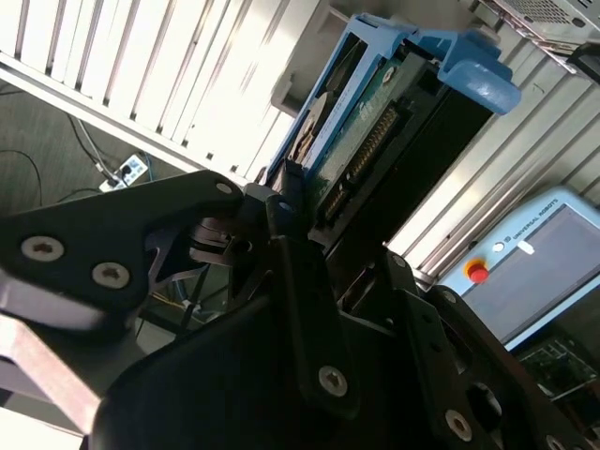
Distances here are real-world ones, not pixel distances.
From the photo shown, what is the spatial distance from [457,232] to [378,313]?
55.4 centimetres

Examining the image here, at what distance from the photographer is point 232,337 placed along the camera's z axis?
0.237ft

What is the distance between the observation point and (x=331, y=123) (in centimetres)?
16.1

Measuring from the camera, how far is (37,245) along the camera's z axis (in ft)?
0.220

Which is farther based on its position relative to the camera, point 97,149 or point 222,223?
point 97,149

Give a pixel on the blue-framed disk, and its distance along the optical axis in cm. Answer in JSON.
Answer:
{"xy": [375, 116], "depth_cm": 11.9}

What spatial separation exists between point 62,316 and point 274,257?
0.153ft

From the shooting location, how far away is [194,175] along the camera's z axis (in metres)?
0.109

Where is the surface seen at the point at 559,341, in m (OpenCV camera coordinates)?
(1.251, 0.568, 1.762)

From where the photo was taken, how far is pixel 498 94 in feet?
0.314

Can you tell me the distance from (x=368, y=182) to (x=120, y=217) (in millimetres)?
72

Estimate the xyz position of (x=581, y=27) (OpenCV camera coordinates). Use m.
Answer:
(0.245, -0.169, 0.318)

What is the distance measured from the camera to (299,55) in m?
0.477

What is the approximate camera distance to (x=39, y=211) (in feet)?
0.241

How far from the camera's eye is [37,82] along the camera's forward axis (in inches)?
20.13

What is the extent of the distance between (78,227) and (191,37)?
1.557 ft

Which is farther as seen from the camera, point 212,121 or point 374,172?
point 212,121

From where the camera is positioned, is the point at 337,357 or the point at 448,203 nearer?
the point at 337,357
